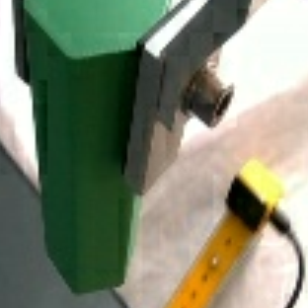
Comparing the spot at <120, 81> with the spot at <105, 253>, the nearer to the camera is the spot at <120, 81>.
In this image, the depth of the spot at <149, 13> is roughly 12.4 centimeters.
The range offset of the spot at <259, 52> beyond the spot at <182, 22> is 45.8 centimeters.
